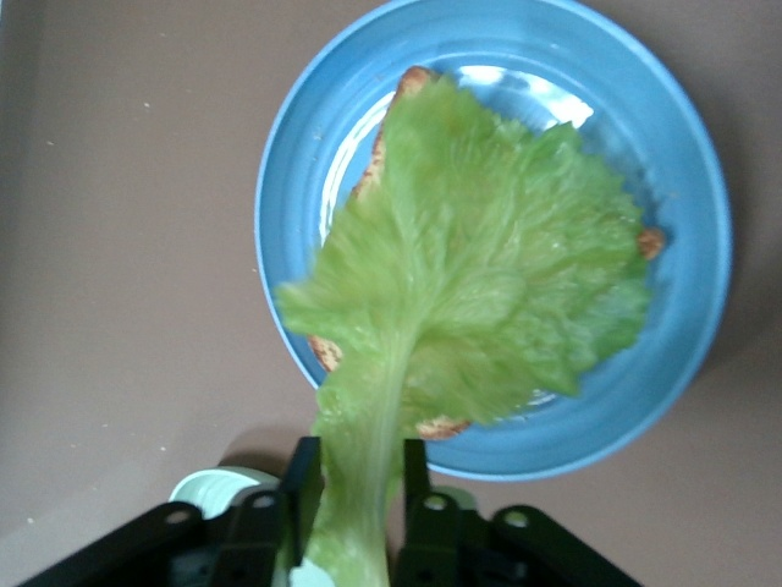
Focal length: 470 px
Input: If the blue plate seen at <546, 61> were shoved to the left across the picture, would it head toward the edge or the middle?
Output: the middle
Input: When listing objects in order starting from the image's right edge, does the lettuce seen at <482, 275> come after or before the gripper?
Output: before
